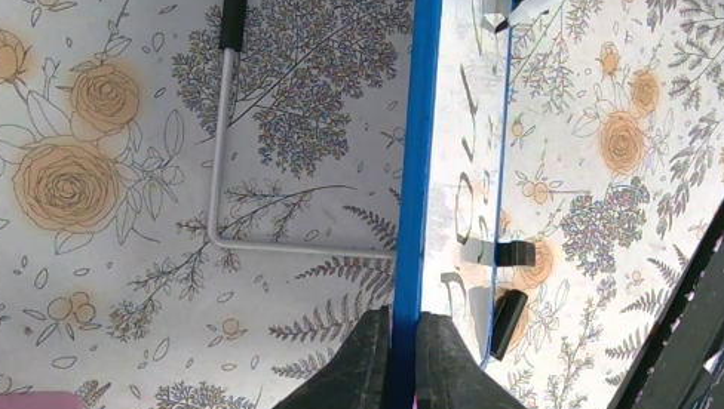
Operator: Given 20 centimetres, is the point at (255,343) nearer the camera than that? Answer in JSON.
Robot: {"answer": false}
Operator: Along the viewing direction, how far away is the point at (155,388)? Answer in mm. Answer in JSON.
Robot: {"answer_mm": 290}
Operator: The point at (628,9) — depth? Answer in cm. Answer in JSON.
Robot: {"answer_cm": 41.6}
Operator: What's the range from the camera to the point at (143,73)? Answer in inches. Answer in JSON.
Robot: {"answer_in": 11.4}
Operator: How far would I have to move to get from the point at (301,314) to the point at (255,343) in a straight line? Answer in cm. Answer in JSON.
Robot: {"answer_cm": 2.6}
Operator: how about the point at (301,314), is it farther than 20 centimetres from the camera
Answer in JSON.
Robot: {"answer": true}
